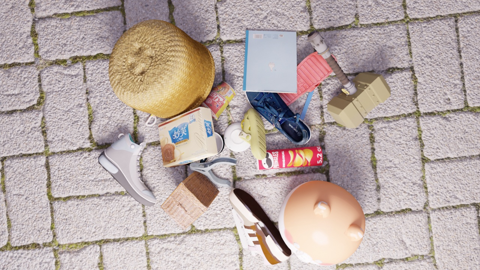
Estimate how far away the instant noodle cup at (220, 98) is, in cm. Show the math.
Edge pixels: (232, 88), (212, 116)
Physical size parallel to the image plane ≈ 11.9 cm
Apparent size = √((232 - 212)² + (116 - 88)²) = 34 px
Focal length ≈ 340 px
Distance from the camera = focal length · physical size / apparent size = 340 · 11.9 / 34 = 119.0 cm
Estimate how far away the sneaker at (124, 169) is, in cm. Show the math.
Edge pixels: (104, 150), (156, 201)
Physical size parallel to the image plane ≈ 25.5 cm
Apparent size = √((156 - 104)² + (201 - 150)²) = 73 px
Distance from the camera = focal length · physical size / apparent size = 340 · 25.5 / 73 = 118.8 cm
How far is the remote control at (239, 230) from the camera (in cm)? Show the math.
Edge pixels: (234, 209), (246, 249)
Physical size parallel to the image plane ≈ 14.7 cm
Apparent size = √((246 - 234)² + (249 - 209)²) = 42 px
Distance from the camera = focal length · physical size / apparent size = 340 · 14.7 / 42 = 119.0 cm
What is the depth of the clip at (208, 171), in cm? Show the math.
Edge pixels: (189, 165), (236, 161)
Physical size parallel to the image plane ≈ 15.9 cm
Apparent size = √((236 - 189)² + (165 - 161)²) = 47 px
Distance from the camera = focal length · physical size / apparent size = 340 · 15.9 / 47 = 115.0 cm
